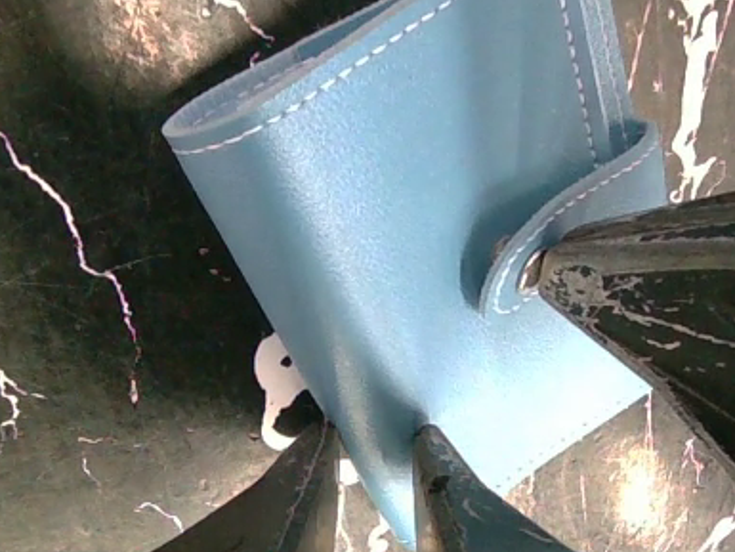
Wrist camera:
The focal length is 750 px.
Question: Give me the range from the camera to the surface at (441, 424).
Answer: 14.4cm

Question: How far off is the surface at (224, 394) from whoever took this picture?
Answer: 14.0cm

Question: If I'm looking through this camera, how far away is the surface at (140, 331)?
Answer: 12.9cm

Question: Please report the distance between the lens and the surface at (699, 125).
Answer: 16.6cm

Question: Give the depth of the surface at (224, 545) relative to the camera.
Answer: 8.2cm

